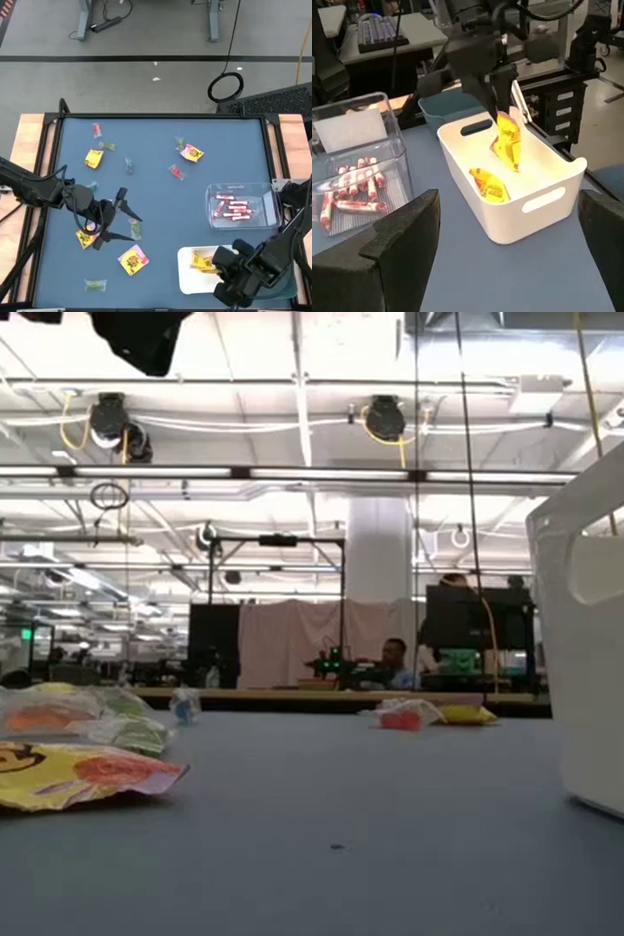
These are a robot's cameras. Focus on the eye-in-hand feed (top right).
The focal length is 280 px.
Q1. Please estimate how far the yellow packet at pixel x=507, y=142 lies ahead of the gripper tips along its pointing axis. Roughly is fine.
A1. about 25 cm

